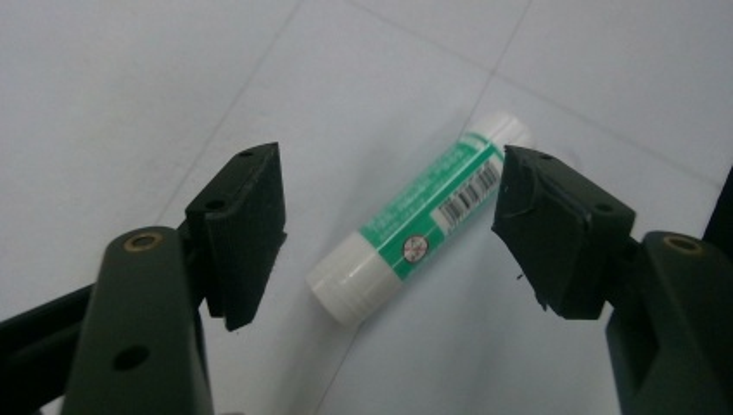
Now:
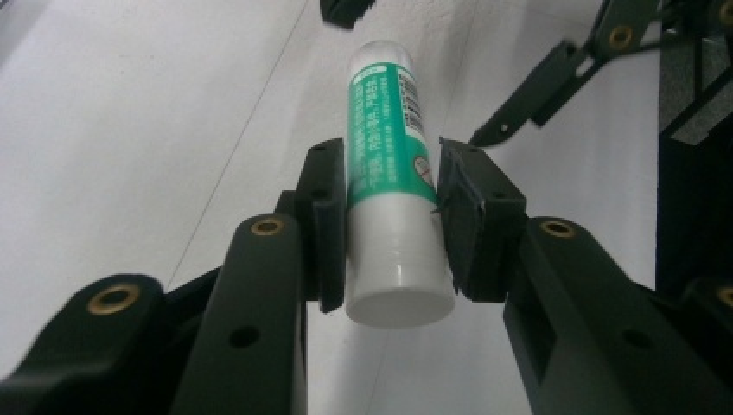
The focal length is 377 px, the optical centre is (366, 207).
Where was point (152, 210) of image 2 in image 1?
out of view
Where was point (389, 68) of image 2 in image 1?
moved
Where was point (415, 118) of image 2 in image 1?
moved
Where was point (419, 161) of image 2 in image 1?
moved
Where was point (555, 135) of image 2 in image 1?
out of view
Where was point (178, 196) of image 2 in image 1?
out of view
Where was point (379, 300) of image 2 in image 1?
moved
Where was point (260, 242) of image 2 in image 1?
on the gripper
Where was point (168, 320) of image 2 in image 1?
on the gripper
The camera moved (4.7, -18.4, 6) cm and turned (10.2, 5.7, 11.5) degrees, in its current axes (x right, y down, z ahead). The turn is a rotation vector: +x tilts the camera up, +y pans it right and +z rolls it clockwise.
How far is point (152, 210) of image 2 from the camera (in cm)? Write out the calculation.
Same point in image 1: out of view, so can't triangulate
Depth ~ 16.5 cm
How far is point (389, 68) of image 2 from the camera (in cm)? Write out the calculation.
Same point in image 1: it moved, so can't triangulate
Depth ~ 11.1 cm
